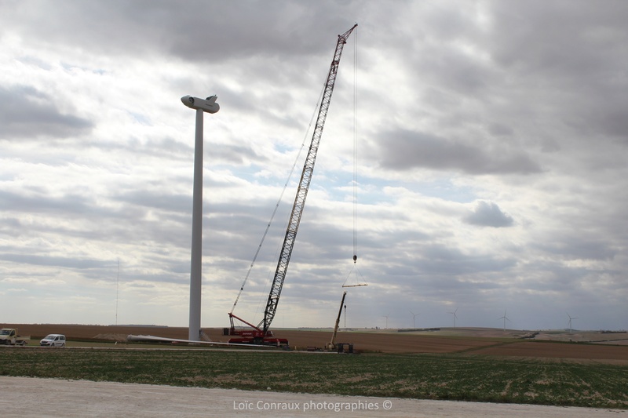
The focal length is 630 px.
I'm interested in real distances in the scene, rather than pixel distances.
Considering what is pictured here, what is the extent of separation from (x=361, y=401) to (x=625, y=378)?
39899mm

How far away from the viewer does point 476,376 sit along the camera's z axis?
5369 cm

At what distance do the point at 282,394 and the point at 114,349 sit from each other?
51.8 meters

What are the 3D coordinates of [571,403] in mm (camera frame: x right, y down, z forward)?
(14053, 10642, 34625)

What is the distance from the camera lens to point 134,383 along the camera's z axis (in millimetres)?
36062

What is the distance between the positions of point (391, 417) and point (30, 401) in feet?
49.0

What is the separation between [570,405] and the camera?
33.8 meters

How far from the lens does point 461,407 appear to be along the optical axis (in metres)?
30.8

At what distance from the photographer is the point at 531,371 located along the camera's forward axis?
65500mm

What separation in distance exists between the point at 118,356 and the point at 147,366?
47.7 feet

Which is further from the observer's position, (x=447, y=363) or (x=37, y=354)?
(x=447, y=363)

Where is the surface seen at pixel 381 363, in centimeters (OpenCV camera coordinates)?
(728, 1677, 6869)

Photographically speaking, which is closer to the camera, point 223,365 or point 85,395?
point 85,395

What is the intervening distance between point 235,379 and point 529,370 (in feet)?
128

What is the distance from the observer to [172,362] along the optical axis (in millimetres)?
54250

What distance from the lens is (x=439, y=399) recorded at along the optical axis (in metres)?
34.3

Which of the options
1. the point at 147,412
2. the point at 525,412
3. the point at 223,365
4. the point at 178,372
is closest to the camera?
the point at 147,412

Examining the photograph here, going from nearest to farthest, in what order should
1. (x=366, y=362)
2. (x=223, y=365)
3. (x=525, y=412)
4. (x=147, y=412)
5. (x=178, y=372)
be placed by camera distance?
(x=147, y=412) → (x=525, y=412) → (x=178, y=372) → (x=223, y=365) → (x=366, y=362)

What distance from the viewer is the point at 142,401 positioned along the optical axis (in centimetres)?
2800

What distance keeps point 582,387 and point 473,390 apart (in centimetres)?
1245

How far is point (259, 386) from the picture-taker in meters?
36.5

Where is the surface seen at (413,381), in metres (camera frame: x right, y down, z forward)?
(6.98, 12.14, 44.53)
